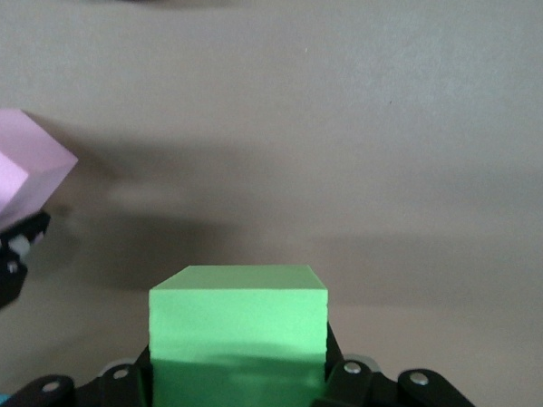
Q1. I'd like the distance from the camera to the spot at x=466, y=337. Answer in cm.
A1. around 32cm

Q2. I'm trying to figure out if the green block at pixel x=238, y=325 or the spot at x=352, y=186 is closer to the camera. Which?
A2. the green block at pixel x=238, y=325

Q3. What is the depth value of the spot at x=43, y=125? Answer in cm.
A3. around 28cm

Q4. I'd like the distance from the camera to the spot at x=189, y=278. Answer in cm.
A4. around 13cm

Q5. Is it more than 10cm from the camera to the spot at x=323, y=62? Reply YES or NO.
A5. YES

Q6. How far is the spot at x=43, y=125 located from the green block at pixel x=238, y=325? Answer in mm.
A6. around 258mm

